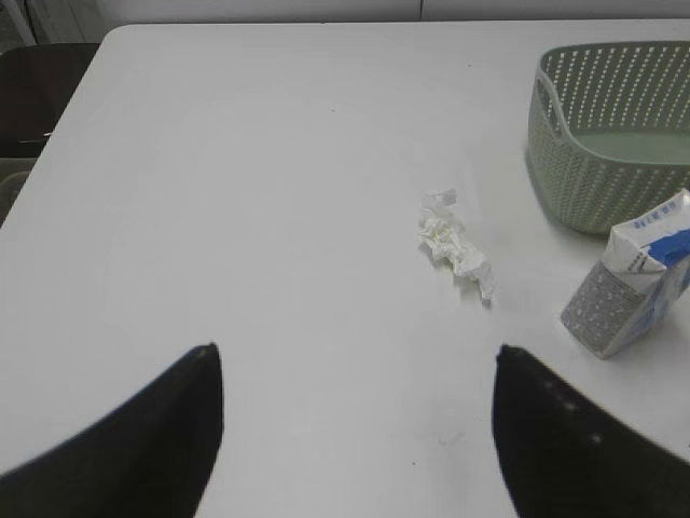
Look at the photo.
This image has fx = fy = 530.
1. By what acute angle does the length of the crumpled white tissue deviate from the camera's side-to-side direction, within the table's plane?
~67°.
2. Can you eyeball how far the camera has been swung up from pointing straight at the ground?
~38°.
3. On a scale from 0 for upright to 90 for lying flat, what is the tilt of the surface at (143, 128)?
~90°.
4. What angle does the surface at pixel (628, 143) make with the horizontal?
~1°.
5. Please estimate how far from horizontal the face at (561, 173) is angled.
~83°.
